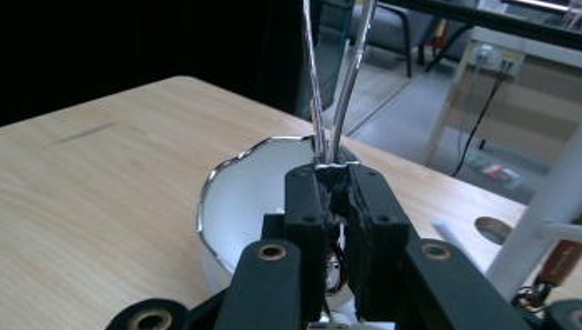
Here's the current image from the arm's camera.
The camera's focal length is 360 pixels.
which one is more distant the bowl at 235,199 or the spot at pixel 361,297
The bowl at 235,199, it's more distant.
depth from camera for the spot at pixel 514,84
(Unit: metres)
Roughly 1.334 metres from the viewpoint.
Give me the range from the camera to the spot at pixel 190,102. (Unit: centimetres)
About 57.0 centimetres.
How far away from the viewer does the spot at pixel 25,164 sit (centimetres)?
Roughly 38.5 centimetres.
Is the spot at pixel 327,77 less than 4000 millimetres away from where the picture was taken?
yes
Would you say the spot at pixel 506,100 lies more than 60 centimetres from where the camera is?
yes
